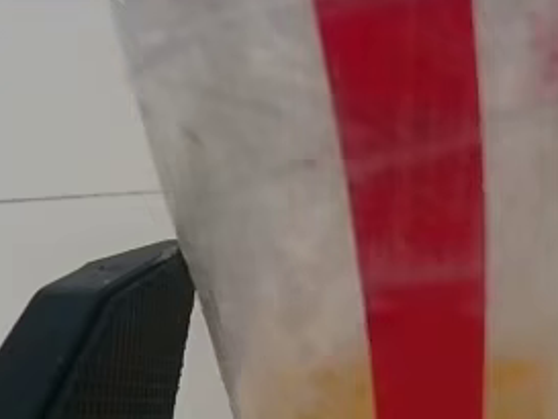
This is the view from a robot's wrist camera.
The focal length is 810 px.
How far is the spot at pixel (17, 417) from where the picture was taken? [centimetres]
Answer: About 6.5 cm
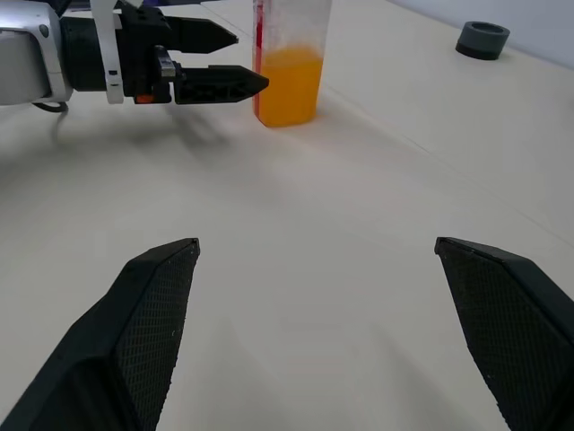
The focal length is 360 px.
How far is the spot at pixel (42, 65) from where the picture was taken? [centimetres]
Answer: About 23.5 cm
